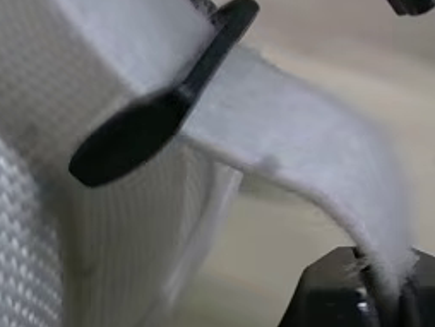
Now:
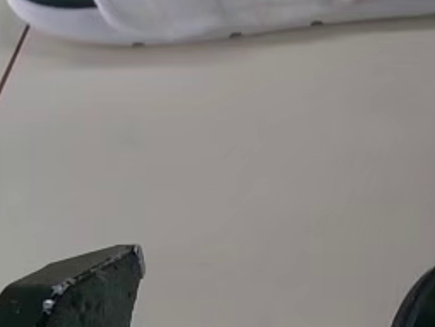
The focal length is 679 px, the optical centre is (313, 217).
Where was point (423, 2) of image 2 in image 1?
out of view
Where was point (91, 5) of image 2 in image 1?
out of view
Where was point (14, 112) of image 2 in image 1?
out of view
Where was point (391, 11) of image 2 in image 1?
out of view
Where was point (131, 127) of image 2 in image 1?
out of view
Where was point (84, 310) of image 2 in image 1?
on the gripper
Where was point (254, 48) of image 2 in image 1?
out of view
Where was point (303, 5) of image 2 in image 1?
out of view
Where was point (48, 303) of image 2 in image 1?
on the gripper
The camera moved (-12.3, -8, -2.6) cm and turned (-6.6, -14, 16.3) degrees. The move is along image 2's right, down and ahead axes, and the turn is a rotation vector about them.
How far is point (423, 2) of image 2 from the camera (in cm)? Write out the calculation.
Match in image 1: out of view, so can't triangulate
Depth ~ 26.5 cm
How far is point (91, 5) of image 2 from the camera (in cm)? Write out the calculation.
Match in image 1: out of view, so can't triangulate
Depth ~ 26.6 cm
